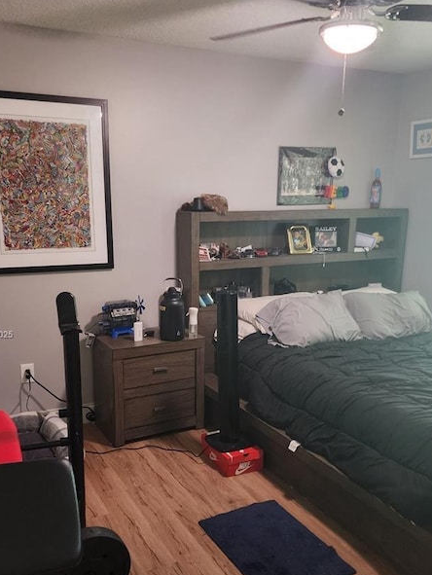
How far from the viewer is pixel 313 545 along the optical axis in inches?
89.8

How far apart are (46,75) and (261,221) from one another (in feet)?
5.56

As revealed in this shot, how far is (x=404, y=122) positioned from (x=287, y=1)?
212 centimetres

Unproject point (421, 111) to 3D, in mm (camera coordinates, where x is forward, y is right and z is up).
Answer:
(4262, 1582, 1343)

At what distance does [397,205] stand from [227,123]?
1669mm

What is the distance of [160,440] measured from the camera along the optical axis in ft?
10.8

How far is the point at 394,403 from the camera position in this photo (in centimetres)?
238

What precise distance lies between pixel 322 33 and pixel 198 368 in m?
1.98

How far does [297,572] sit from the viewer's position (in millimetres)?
2111

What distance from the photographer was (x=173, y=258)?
12.1ft

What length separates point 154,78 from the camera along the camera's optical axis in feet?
11.4

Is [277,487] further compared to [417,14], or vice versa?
[277,487]

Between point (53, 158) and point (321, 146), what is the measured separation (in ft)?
6.66

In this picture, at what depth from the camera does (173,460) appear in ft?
9.94

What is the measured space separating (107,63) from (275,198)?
1475mm

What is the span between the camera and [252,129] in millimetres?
3833

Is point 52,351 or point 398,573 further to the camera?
point 52,351

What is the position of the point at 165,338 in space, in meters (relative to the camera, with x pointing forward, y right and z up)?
(3.31, -0.32, -0.32)

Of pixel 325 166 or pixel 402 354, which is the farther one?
pixel 325 166

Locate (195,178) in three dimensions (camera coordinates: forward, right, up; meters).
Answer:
(3.68, -0.15, 0.74)

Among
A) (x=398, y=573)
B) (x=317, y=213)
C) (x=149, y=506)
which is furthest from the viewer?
(x=317, y=213)

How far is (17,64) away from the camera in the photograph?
305 cm

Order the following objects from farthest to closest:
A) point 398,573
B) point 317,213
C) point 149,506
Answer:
point 317,213 → point 149,506 → point 398,573
